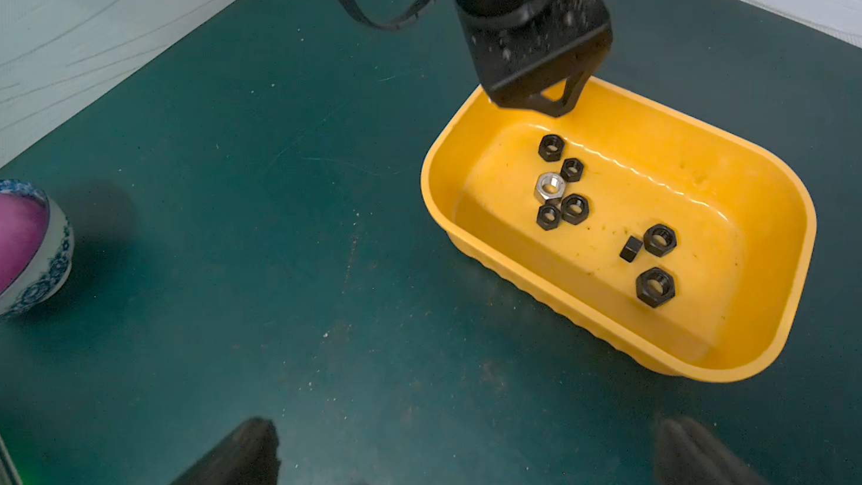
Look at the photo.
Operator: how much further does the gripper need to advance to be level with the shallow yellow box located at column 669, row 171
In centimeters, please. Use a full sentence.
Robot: Depth-wise, along the approach, the shallow yellow box located at column 669, row 171 lies in front of the fingers by 25.4 centimeters.
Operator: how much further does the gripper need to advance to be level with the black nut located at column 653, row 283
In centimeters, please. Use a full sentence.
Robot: Depth-wise, along the approach, the black nut located at column 653, row 283 lies in front of the fingers by 19.4 centimeters.
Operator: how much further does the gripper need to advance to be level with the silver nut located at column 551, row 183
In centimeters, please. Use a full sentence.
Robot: Depth-wise, along the approach, the silver nut located at column 551, row 183 lies in front of the fingers by 26.2 centimeters.
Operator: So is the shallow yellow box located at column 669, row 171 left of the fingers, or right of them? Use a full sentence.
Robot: In the photo, the shallow yellow box located at column 669, row 171 is found to the right of the gripper.
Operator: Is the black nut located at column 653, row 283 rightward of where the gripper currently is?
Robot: yep
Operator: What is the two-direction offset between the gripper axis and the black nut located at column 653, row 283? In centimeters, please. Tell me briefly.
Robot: Go 14.8 centimeters to the right and 9.2 centimeters down.
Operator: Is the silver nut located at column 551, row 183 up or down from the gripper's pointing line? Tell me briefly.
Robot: Move the gripper down.
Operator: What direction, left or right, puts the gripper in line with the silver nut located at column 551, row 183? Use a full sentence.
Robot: Relative to my fingers, the silver nut located at column 551, row 183 is on my right.
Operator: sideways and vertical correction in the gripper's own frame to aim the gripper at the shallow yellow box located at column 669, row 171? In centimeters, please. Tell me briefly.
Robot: It's 17.3 centimeters to the right and 2.8 centimeters down.
